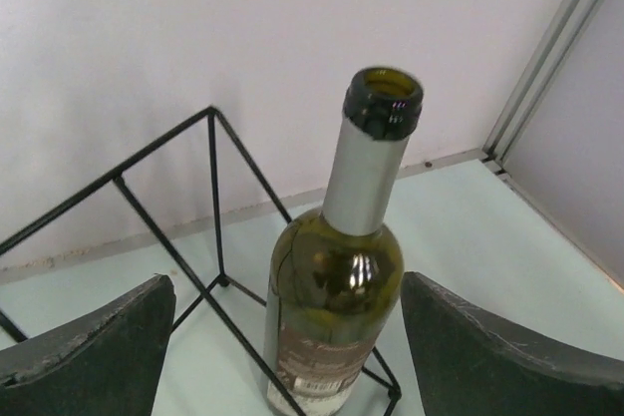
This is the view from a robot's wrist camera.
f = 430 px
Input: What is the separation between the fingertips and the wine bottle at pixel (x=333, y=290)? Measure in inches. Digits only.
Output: 2.7
